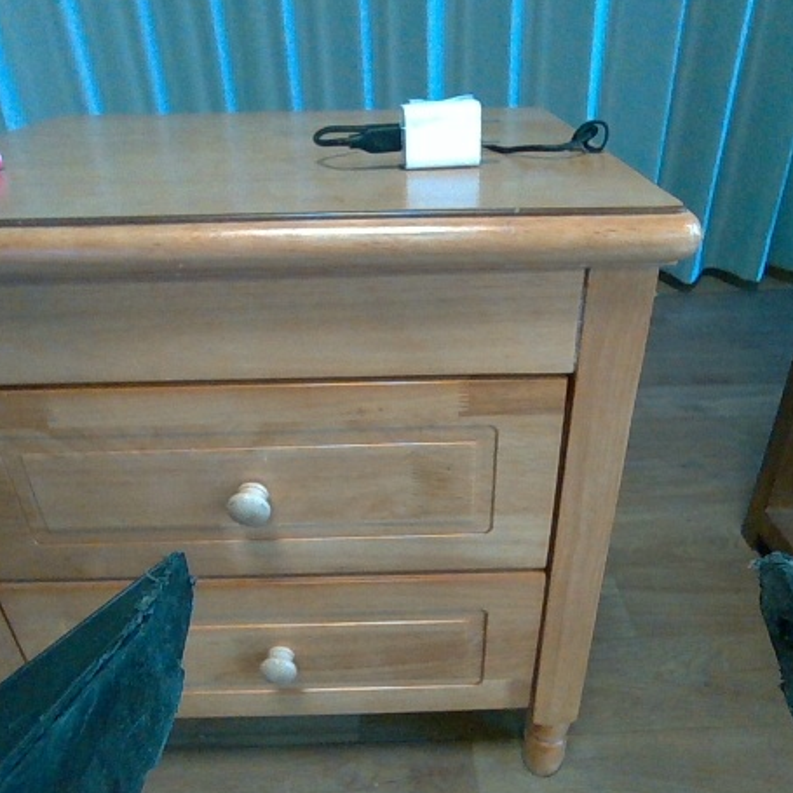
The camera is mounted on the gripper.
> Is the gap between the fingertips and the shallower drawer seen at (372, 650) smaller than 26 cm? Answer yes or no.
no
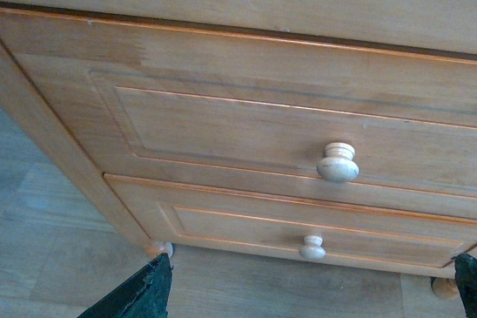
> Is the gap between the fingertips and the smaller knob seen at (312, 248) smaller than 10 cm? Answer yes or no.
no
